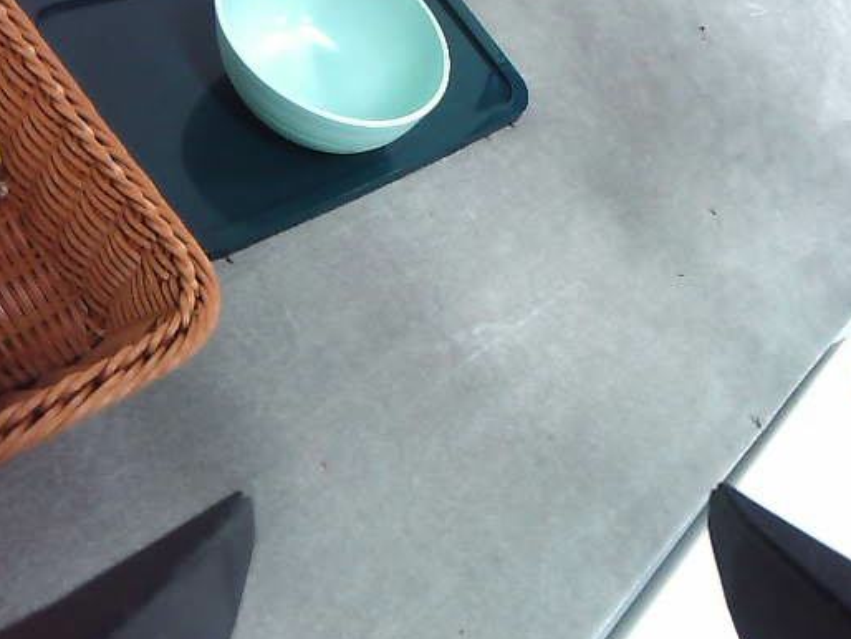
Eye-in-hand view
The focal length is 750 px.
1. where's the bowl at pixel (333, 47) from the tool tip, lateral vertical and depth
left 0.09 metres, up 0.07 metres and forward 0.36 metres
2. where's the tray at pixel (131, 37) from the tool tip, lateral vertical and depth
left 0.18 metres, up 0.08 metres and forward 0.31 metres
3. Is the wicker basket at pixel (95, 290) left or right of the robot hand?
left
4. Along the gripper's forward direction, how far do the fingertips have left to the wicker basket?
0.20 metres
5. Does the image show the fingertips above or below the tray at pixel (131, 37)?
below
